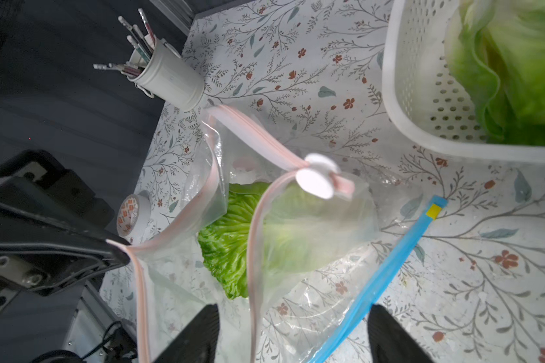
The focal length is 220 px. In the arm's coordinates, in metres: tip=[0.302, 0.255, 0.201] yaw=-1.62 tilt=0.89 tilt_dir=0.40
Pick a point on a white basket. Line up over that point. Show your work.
White basket: pixel (428, 103)
Going straight down, the gripper lands at: (374, 288)
Offset right in the image ≈ 0.085 m
Offset up in the image ≈ 0.197 m
Image right, in the arm's axes = (cos(yaw), sin(yaw)) = (cos(-1.62), sin(-1.62)) = (-0.049, -0.999)
Image up, in the arm's axes = (-sin(yaw), cos(yaw)) = (0.999, -0.049)
Move = offset right × image right + offset up × image up = 0.085 × (-0.049, -0.999) + 0.197 × (0.999, -0.049) = (0.193, -0.095) m
New position = tip + move = (0.302, 0.255) + (0.193, -0.095) = (0.495, 0.160) m
Distance to move = √(0.193² + (-0.095)²) = 0.215 m
Lined up before moving (within 0.02 m)? 0.215 ≥ 0.02, so no
